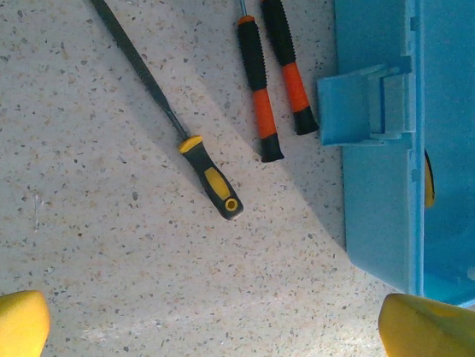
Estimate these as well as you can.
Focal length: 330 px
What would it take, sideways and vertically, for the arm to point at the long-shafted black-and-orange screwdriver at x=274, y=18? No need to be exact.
Right by 4 cm; up by 7 cm
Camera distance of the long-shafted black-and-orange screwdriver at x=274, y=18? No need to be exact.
21 cm
